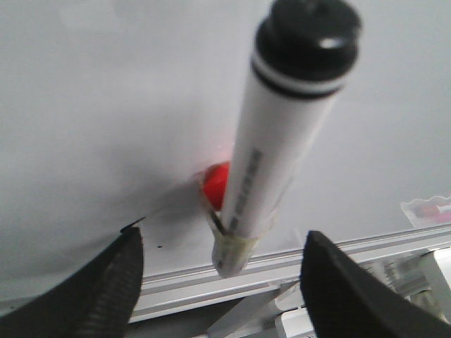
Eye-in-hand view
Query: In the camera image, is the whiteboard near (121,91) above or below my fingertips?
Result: above
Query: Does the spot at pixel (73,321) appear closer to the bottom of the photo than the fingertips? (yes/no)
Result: yes
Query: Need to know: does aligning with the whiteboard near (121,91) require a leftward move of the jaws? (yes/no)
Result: yes
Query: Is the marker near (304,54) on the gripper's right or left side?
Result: right
